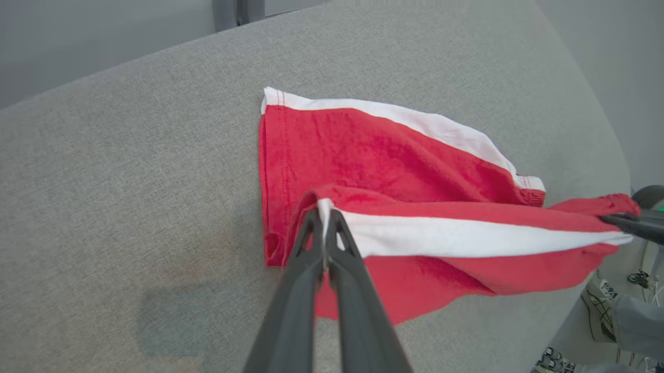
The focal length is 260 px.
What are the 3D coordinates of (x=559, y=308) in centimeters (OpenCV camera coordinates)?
(29.9, 16.8, 32.0)

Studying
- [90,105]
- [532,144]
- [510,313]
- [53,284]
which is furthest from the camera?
[532,144]

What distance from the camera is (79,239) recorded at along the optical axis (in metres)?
0.168

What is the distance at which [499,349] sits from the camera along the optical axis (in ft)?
0.895

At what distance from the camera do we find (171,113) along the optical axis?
0.698 ft

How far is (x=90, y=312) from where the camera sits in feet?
0.523

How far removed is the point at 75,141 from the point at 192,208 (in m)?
0.102

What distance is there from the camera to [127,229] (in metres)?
0.179

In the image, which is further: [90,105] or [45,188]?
[90,105]

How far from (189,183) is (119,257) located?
0.067 meters

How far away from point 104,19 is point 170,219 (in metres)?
0.397

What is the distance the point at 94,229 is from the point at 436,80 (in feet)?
1.221

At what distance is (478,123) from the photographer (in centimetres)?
32.6

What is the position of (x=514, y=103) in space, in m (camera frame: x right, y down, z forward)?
(0.270, -0.114, 0.369)

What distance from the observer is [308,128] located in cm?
23.7

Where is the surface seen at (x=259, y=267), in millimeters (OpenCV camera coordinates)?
(-55, 67, 198)

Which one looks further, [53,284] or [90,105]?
[90,105]

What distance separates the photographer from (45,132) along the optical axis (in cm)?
18.3

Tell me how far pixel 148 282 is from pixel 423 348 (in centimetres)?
23.6

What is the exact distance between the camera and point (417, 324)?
234 millimetres

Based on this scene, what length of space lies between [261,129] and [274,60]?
0.083m

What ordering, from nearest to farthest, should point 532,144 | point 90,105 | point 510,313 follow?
point 90,105, point 510,313, point 532,144
